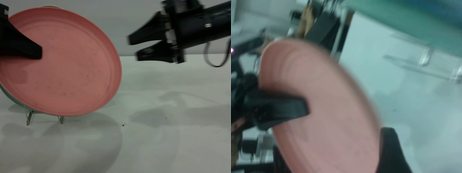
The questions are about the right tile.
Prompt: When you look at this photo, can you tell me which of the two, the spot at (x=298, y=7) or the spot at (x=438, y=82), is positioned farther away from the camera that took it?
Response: The spot at (x=298, y=7).

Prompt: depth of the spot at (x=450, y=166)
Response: 0.330 metres.

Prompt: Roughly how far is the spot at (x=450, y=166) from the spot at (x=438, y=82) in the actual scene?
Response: 0.134 metres.

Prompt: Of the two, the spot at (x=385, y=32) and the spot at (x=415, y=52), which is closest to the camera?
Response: The spot at (x=415, y=52).

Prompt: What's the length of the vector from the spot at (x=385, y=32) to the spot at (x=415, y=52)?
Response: 0.141 metres.

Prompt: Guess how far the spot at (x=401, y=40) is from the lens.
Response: 0.483 metres.

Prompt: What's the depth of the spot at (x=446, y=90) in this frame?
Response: 0.355 metres.

